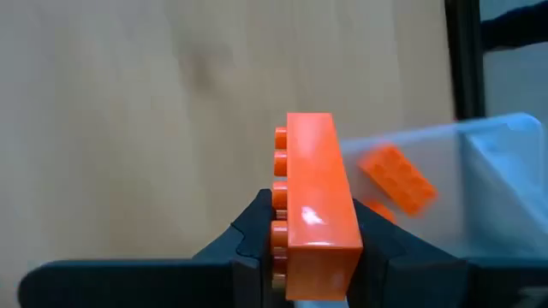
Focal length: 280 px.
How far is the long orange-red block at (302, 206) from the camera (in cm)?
8.2
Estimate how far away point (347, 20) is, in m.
0.237
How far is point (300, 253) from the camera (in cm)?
6.9
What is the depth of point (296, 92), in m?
0.240
